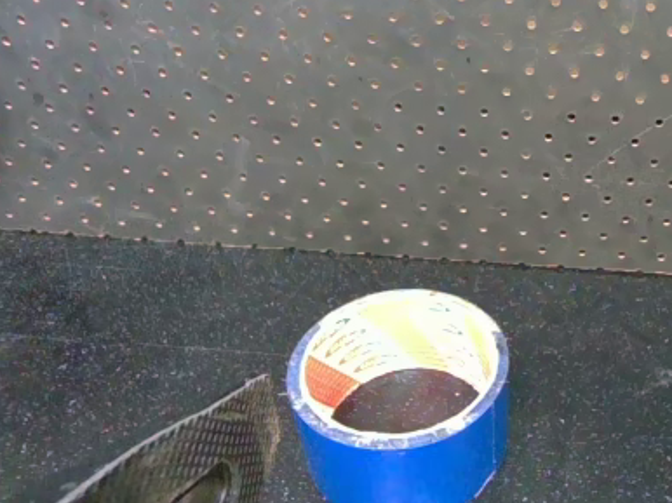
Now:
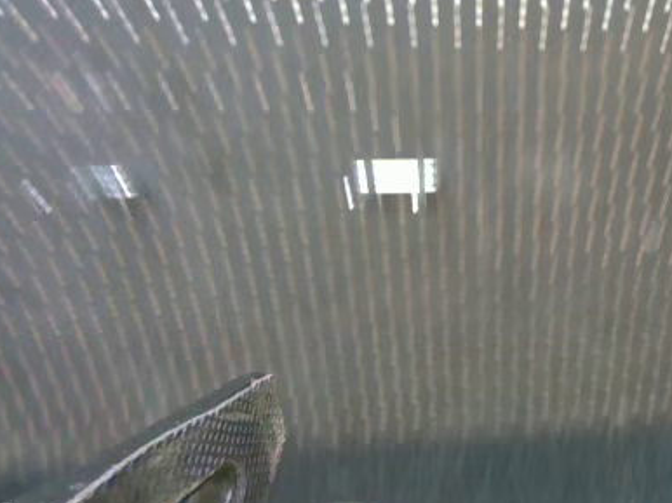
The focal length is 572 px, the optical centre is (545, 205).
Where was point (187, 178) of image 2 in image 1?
out of view
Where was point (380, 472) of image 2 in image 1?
[477, 278]
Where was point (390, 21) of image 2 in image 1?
out of view
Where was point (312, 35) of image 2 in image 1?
out of view
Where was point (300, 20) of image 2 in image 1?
out of view
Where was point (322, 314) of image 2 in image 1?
[425, 56]
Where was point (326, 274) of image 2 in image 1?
out of view
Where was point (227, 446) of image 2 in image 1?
on the gripper
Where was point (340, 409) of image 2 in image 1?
[436, 196]
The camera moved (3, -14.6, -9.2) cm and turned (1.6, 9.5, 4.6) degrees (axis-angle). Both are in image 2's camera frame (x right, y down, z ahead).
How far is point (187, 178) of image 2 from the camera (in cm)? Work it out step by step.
Same point in image 1: out of view, so can't triangulate
Estimated depth ≈ 35.5 cm
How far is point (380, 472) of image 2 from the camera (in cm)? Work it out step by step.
Same point in image 1: (477, 278)
Lens distortion: small
With the camera's turn undone = (477, 278) rotated by (-1.6, -9.5, -4.6) degrees = (385, 306)
Disparity in y = 306 − 472 = -166 px
Pixels from centre = 306 − 205 = 101 px
Depth = (focal length × move down − pixels from centre × move ahead) ÷ disparity = (572 × (-14.6) − 101 × (-9.2)) ÷ (-166) = (-8351.2 − (-929.2)) ÷ (-166) = -7422 ÷ (-166) = 44.7 cm
